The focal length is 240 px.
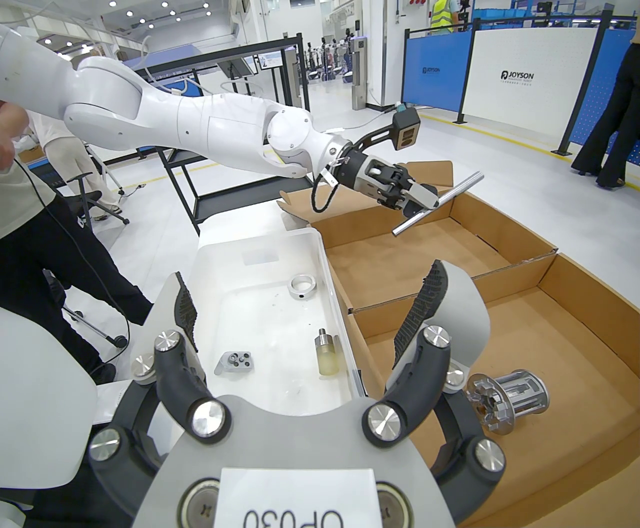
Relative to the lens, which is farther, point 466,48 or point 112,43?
point 112,43

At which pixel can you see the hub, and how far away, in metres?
(509, 394), 0.220 metres

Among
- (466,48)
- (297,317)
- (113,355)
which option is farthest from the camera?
(466,48)

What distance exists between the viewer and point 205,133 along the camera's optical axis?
0.36 metres

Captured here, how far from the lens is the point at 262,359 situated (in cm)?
33.2

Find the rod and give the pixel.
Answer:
(464,183)

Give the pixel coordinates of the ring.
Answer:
(302, 286)

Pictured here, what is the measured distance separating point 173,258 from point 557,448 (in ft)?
6.78

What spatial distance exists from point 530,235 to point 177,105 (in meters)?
0.57

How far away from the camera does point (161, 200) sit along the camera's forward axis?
269.8cm

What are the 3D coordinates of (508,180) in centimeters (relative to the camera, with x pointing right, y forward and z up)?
(174.2, 196.8, 71.9)

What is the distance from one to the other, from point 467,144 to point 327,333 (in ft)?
10.79

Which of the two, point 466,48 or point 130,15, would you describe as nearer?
point 466,48

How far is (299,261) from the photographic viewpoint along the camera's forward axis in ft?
1.36

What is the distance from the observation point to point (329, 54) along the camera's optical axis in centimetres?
453.3

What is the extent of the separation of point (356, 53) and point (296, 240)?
4855mm

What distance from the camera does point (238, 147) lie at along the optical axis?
0.37 meters

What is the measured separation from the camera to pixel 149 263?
184.7 cm

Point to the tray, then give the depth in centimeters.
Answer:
(260, 241), 38.7 centimeters

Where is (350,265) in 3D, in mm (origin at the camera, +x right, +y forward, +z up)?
(78, 448, -5)

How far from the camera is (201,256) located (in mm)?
375
